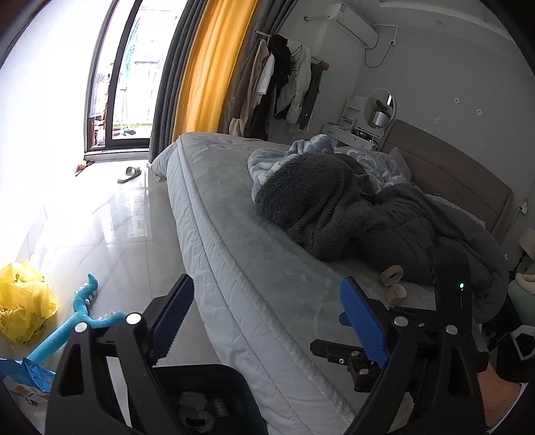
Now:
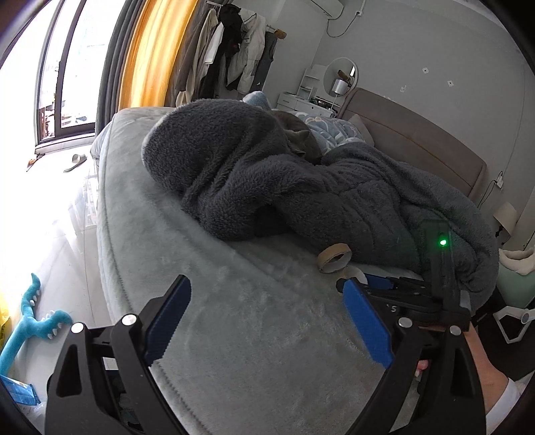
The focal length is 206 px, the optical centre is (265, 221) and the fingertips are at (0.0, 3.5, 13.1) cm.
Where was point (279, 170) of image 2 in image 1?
[366, 214]
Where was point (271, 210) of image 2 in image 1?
[354, 240]
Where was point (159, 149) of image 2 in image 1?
[277, 189]
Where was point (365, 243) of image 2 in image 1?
[412, 267]
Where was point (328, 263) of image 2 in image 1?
[387, 279]
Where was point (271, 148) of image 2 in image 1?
[353, 195]
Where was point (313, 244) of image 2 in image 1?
[376, 266]
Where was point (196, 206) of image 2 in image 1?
[303, 235]
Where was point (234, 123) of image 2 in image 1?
[333, 176]
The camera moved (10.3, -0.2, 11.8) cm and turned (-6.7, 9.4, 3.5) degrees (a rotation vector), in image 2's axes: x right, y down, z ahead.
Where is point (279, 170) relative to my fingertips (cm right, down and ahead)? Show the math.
In image 1: (366, 214)
Lens distortion: too large to triangulate
Depth by eye ≈ 23.8 cm
Right of the camera ≈ 1.5 cm
Down from the camera ≈ -6.0 cm
Offset = (right, down, depth) − fingertips = (1.5, -6.0, 23.8) − (0.0, 3.5, 13.1) = (1.5, -9.5, 10.7) cm
Would closing now pinch that exact spot? no
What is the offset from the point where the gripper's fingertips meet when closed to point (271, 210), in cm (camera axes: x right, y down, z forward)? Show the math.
In image 1: (354, 240)
Lens distortion: too large to triangulate
Depth by eye ≈ 28.0 cm
Right of the camera = (x − centre x) × depth ÷ focal length = (271 − 265) × 28.0 ÷ 206 = 0.8 cm
Down from the camera = (y − centre y) × depth ÷ focal length = (210 − 221) × 28.0 ÷ 206 = -1.5 cm
Offset = (right, down, depth) − fingertips = (0.8, -1.5, 28.0) − (0.0, 3.5, 13.1) = (0.8, -5.0, 14.9) cm
Would closing now pinch that exact spot? no
